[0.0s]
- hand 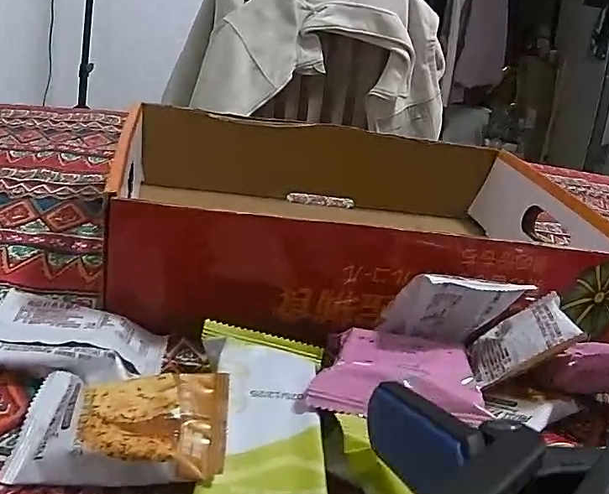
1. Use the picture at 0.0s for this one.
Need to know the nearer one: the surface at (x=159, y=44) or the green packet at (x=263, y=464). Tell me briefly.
The green packet at (x=263, y=464) is closer.
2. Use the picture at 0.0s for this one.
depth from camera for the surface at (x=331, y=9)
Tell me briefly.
It's 1.259 meters away.
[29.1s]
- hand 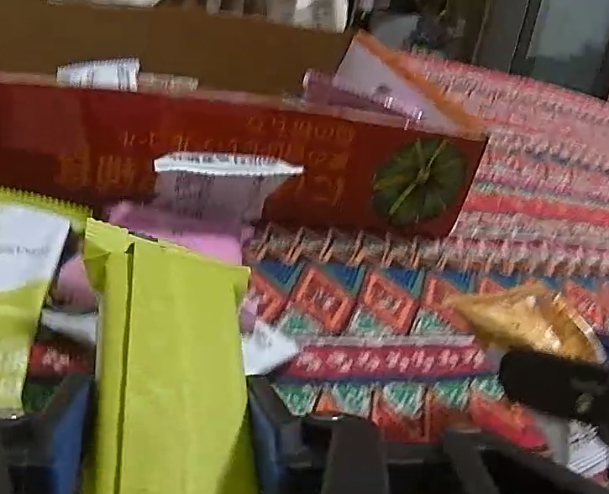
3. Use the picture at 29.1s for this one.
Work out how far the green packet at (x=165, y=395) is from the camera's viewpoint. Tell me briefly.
Roughly 0.126 meters.
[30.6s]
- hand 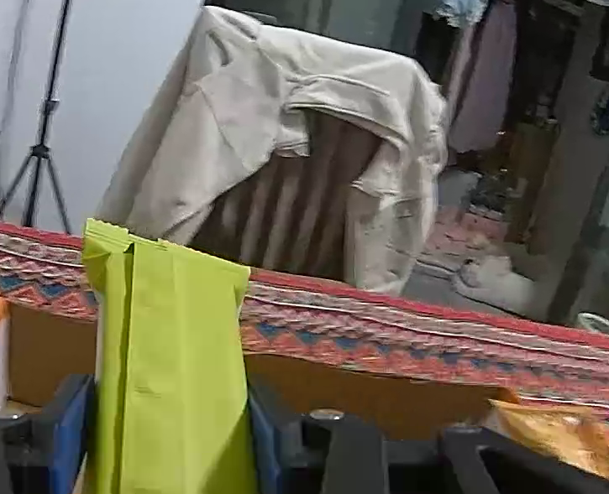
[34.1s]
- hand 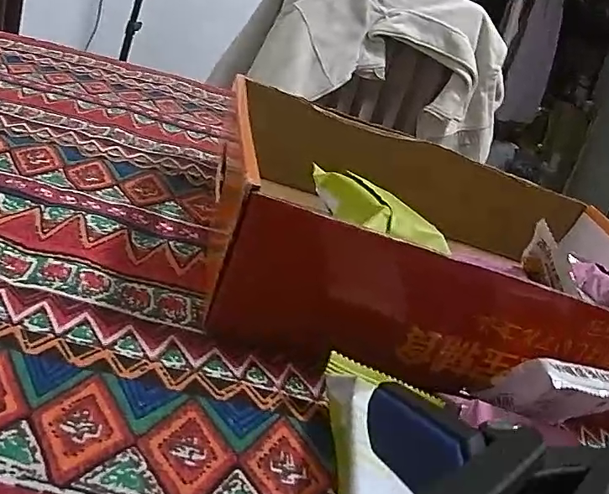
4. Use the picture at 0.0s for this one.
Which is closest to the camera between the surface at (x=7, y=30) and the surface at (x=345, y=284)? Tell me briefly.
Pretty sure it's the surface at (x=345, y=284).
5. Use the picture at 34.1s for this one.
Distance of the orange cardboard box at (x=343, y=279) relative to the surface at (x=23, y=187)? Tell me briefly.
The distance is about 0.189 meters.
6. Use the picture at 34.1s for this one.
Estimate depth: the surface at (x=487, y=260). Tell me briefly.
It's roughly 0.511 meters from the lens.
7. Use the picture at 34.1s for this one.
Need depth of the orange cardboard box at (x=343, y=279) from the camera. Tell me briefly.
The orange cardboard box at (x=343, y=279) sits about 0.264 meters away.
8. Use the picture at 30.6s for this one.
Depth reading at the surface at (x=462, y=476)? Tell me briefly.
The depth is 0.088 meters.
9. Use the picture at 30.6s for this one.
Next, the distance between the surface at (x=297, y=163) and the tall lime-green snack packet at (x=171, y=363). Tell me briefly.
Around 1.066 meters.
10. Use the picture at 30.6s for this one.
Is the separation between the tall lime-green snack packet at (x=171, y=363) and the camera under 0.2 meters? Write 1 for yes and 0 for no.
1
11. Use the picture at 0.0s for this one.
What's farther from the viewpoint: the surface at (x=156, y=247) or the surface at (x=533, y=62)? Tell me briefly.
The surface at (x=533, y=62), I'd say.
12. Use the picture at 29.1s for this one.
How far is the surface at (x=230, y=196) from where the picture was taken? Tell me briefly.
Roughly 0.297 meters from the viewpoint.
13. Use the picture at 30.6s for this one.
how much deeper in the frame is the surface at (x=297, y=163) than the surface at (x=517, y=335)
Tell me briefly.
About 0.499 meters further away.
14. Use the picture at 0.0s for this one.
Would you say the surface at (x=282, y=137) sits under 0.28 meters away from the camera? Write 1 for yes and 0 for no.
0
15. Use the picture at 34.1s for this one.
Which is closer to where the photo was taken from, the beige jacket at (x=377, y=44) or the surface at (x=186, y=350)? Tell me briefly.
The surface at (x=186, y=350) is closest.
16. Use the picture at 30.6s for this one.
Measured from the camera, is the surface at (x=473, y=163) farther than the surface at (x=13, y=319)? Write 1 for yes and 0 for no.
1
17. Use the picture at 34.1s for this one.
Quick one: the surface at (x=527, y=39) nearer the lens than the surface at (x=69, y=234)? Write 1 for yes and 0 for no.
0
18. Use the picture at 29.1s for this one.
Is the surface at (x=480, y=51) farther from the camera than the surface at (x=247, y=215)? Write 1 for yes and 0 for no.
1
